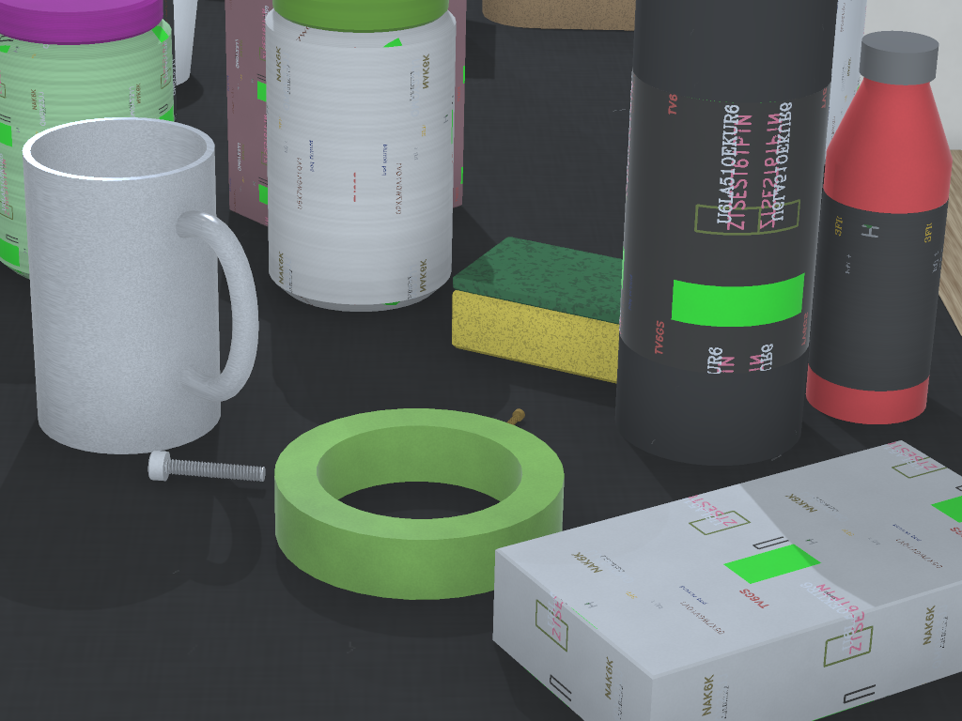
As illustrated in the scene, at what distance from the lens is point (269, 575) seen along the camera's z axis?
873 mm

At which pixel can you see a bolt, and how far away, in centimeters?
[198, 468], 93.3 centimeters

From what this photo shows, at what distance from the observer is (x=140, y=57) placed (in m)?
1.077

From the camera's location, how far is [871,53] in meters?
0.951

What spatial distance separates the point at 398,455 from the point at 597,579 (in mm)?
157

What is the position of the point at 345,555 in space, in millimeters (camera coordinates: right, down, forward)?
(-48, 69, 859)

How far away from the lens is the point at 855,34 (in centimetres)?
126.0

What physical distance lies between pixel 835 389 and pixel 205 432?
25.7 centimetres

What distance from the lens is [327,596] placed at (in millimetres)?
860

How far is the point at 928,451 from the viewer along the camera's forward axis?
97.7 centimetres

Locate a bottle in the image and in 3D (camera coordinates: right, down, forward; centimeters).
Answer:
[881, 239], at (15.9, -4.8, 96.5)

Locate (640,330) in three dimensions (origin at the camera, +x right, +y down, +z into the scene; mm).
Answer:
(62, -12, 955)

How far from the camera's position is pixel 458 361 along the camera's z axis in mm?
1046

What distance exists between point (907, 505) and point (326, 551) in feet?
0.674

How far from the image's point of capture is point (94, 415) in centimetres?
95.2

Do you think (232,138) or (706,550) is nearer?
(706,550)

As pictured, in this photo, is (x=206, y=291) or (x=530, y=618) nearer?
(x=530, y=618)

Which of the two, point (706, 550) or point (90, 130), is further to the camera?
point (90, 130)

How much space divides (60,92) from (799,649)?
459 millimetres
